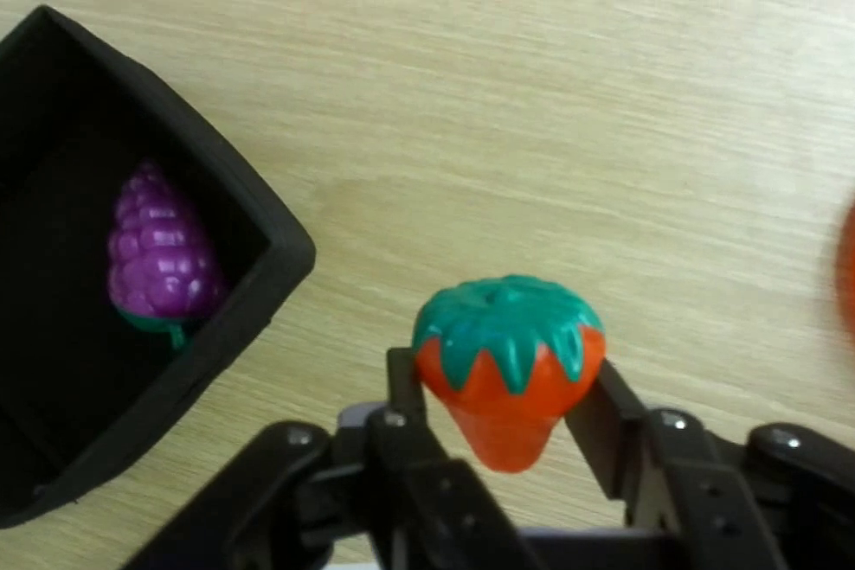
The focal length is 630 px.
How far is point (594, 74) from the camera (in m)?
0.277
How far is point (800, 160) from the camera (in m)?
0.268
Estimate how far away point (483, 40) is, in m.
0.281
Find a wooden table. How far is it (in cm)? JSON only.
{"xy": [566, 129], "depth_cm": 27.9}
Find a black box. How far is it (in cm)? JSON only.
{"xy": [202, 156], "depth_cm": 23.9}
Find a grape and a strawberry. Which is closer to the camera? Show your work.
Grape: at (163, 246), depth ≈ 25.8 cm
Strawberry: at (511, 401), depth ≈ 14.1 cm
Depths: 14.1 < 25.8
Answer: strawberry
